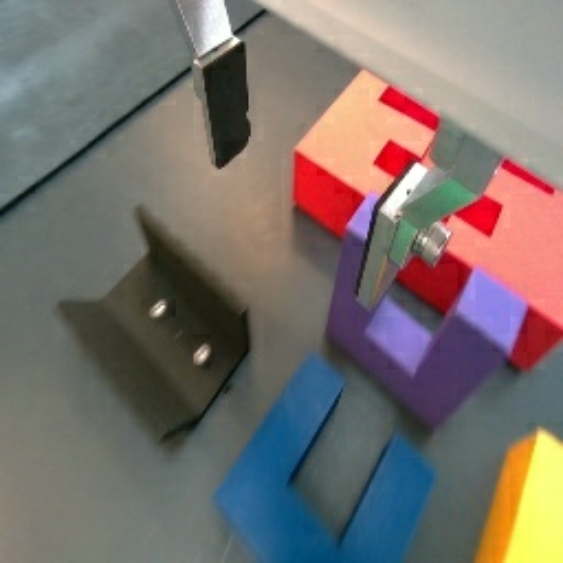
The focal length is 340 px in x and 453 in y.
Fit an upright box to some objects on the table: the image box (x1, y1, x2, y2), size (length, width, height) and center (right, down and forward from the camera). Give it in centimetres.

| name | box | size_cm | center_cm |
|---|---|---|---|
| purple U-shaped block | [328, 196, 526, 427] | [9.9, 3.3, 10.0] | [8.5, 2.2, 23.7] |
| black metal bracket | [62, 209, 249, 440] | [11.9, 8.4, 4.9] | [-9.6, 2.5, 26.0] |

